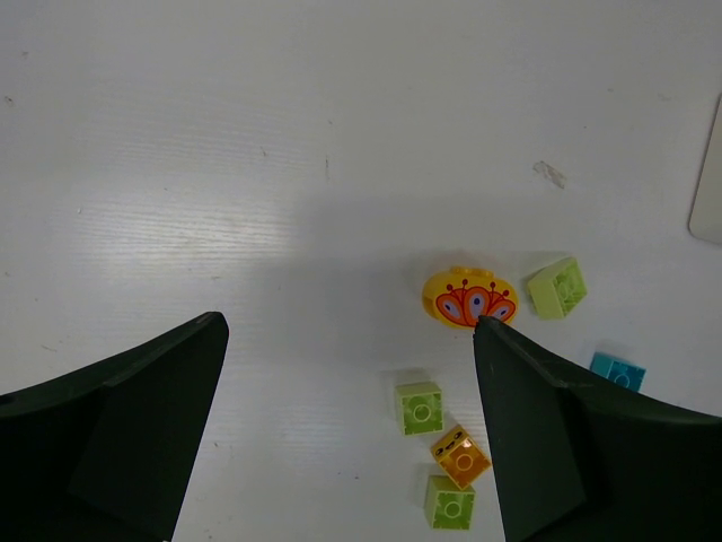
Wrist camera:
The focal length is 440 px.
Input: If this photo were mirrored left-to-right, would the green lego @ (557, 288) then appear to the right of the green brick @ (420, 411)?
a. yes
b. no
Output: b.
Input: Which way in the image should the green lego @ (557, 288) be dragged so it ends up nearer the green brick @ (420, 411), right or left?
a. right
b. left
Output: b.
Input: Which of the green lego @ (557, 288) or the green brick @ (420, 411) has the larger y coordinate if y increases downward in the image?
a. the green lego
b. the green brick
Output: b.
